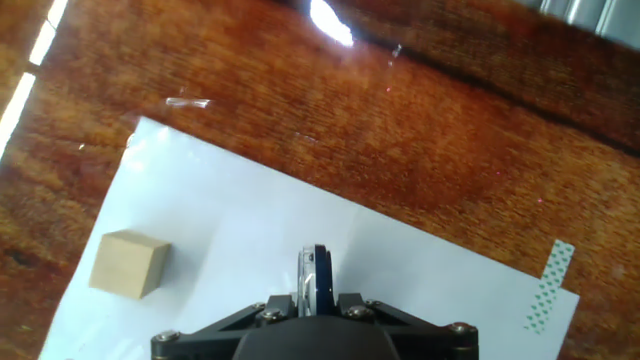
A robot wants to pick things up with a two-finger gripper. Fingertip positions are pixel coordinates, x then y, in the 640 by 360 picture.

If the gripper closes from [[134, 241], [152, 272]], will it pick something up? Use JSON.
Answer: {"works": false, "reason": "too_narrow"}

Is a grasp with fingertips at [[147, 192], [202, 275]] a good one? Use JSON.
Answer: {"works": false, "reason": "slips"}

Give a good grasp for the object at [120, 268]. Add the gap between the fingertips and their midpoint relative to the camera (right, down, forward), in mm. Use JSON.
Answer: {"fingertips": [[94, 248], [179, 272]], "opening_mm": 53, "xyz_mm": [-113, 51, 275]}

